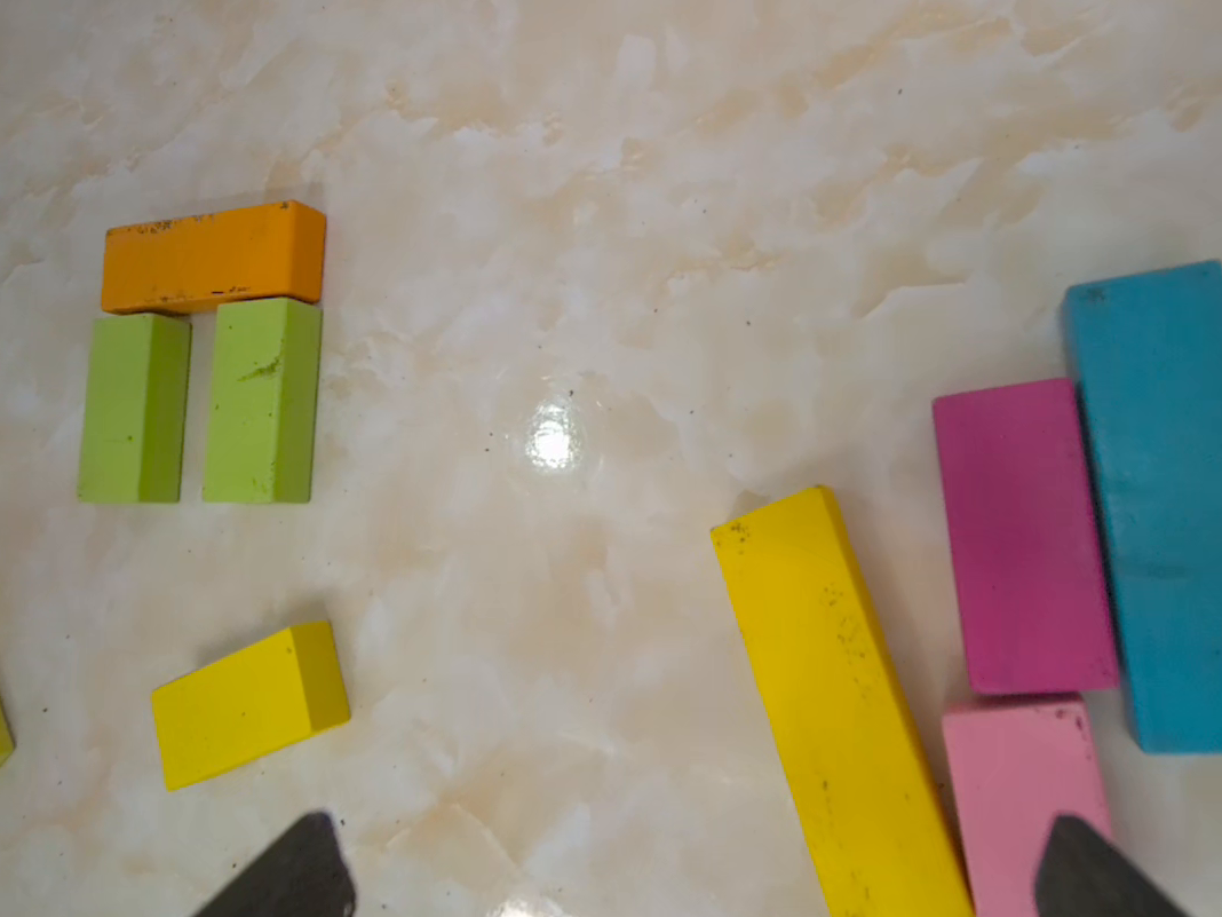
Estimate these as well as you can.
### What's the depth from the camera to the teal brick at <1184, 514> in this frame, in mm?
154 millimetres

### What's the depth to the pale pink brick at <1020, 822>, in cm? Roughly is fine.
16 centimetres

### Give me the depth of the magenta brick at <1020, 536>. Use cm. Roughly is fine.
16 centimetres

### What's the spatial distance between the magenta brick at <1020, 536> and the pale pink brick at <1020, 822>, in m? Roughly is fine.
0.05 metres

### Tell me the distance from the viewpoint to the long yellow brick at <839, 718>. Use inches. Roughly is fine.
7 inches

